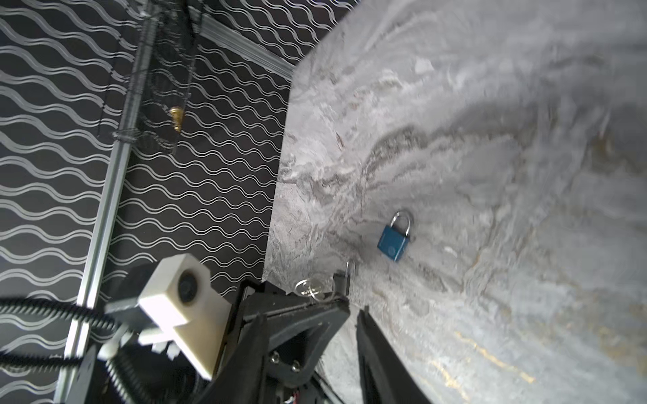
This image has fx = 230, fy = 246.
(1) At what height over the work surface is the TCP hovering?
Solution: about 22.0 cm
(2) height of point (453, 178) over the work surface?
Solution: about 0.0 cm
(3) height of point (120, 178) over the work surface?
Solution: about 37.1 cm
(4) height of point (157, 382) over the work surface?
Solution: about 25.9 cm
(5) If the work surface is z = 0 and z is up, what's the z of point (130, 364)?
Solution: about 27.9 cm
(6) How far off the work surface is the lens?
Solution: about 27.9 cm
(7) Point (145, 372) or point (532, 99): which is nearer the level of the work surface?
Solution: point (532, 99)
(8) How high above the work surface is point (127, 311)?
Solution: about 28.5 cm
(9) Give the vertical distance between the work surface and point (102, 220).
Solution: about 38.4 cm
